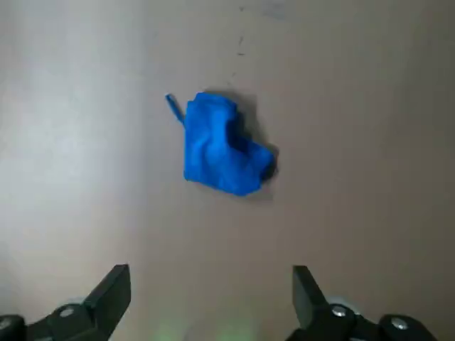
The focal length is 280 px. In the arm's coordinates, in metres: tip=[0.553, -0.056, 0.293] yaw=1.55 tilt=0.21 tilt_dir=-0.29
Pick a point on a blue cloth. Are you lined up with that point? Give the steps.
Blue cloth: at (221, 152)
Spot straight below the gripper: (232, 156)
Offset right in the picture ≈ -0.015 m
Offset up in the picture ≈ 0.006 m
Picture right, in the arm's axes = (cos(yaw), sin(yaw)) = (cos(1.55), sin(1.55)) = (0.021, 1.000)
Picture up, in the arm's axes = (-sin(yaw), cos(yaw)) = (-1.000, 0.021)
Move = offset right × picture right + offset up × picture up = -0.015 × (0.021, 1.000) + 0.006 × (-1.000, 0.021) = (-0.006, -0.015) m
New position = tip + move = (0.553, -0.056) + (-0.006, -0.015) = (0.547, -0.071) m
Distance to move = √((-0.006)² + (-0.015)²) = 0.016 m
Lined up (within 0.02 m)? 0.016 < 0.02, so yes
